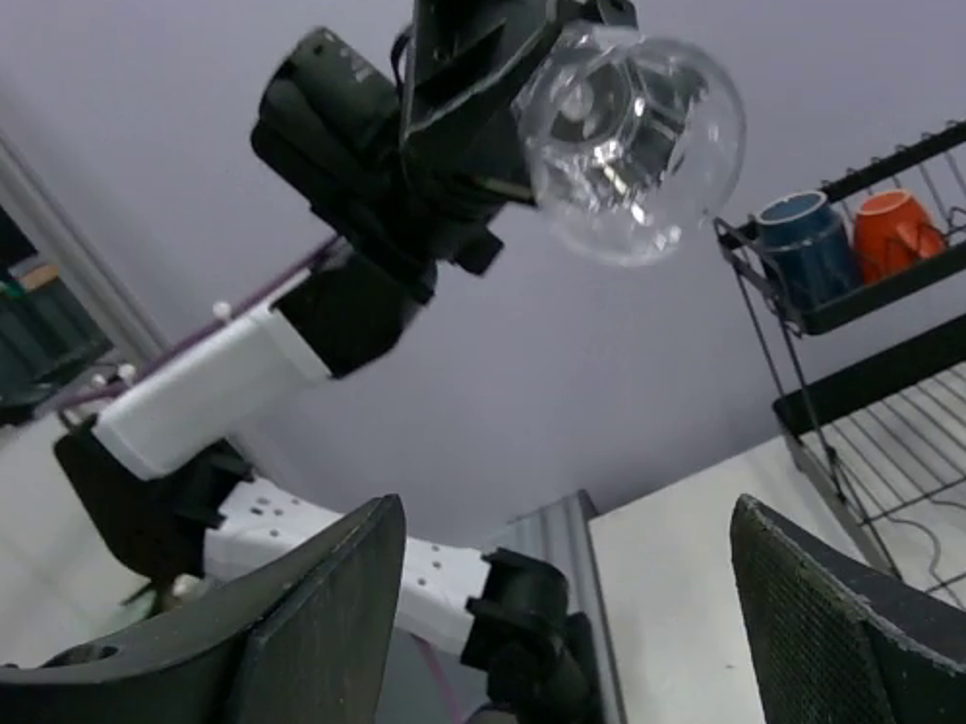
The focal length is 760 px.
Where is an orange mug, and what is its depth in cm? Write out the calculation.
Location: (897, 231)
Endpoints: (854, 250), (928, 213)
Apparent size = sqrt((928 - 854)**2 + (250 - 213)**2) = 83 px
True size ~ 5.6 cm
Distance = focal length * true size / apparent size = 760 * 5.6 / 83 = 51.3 cm
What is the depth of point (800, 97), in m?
0.699
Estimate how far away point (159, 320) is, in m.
0.743
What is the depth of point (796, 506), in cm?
70.8
